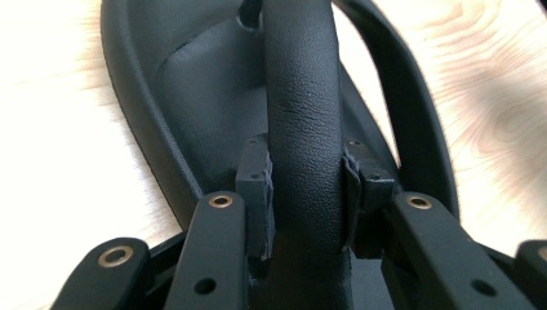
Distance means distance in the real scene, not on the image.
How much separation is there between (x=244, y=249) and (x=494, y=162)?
0.802ft

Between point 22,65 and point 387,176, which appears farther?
point 22,65

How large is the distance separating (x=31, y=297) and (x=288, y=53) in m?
0.114

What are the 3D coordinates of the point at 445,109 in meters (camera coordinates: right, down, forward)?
(0.135, -0.035, 0.216)

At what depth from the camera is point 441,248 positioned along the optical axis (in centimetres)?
5.6

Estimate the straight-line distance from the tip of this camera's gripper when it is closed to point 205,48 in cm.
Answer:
6.3

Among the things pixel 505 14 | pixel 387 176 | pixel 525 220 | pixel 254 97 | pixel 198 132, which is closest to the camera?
pixel 387 176

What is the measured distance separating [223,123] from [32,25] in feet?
0.310

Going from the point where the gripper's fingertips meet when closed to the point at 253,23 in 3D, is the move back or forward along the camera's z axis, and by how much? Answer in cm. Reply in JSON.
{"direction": "forward", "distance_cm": 2.1}

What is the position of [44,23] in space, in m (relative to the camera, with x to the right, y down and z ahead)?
(-0.099, -0.056, 0.120)

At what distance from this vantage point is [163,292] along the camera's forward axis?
2.43 inches

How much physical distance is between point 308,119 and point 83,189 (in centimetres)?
8.9

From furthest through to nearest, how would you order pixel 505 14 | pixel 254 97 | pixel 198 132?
pixel 505 14 → pixel 254 97 → pixel 198 132

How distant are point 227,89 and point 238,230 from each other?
0.068 metres

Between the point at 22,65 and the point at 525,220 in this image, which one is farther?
the point at 525,220

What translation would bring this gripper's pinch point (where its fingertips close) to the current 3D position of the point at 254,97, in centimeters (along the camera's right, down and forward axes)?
(-1.8, -3.2, 1.1)

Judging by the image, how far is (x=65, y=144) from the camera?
108 mm

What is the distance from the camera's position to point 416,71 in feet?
0.322

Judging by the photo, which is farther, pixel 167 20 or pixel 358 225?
pixel 167 20

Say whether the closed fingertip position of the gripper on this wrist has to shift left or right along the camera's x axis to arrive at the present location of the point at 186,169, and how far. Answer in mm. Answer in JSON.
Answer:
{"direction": "left", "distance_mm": 37}

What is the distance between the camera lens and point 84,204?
10.5cm

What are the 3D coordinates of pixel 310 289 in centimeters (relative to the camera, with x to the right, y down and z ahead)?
(1.1, 4.1, 8.3)

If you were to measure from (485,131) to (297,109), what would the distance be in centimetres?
22.3

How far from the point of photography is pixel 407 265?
0.221 feet

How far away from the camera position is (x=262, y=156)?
0.086 meters

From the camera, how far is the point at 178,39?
0.108 meters

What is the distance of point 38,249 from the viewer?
95 millimetres
